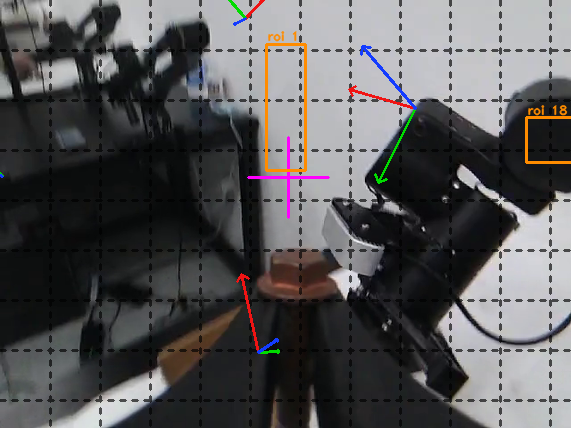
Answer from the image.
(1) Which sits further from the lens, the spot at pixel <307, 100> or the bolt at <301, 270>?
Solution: the spot at pixel <307, 100>
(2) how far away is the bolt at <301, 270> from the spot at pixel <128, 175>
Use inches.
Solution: roughly 50.1 inches
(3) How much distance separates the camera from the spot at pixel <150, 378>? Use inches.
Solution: roughly 22.3 inches
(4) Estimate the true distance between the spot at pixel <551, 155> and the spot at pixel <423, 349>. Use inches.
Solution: roughly 6.1 inches
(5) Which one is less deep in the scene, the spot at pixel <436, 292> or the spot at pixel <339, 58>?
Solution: the spot at pixel <436, 292>
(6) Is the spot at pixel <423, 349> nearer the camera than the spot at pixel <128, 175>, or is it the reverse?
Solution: the spot at pixel <423, 349>
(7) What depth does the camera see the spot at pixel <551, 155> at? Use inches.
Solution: roughly 11.5 inches
